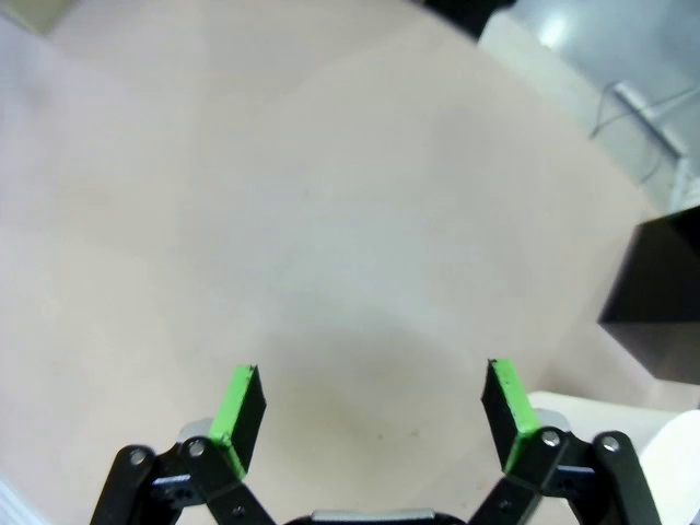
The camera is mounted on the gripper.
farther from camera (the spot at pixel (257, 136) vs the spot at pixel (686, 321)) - the spot at pixel (257, 136)
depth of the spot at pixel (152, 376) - 10.5 in
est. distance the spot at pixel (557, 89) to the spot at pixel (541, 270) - 51.3 in
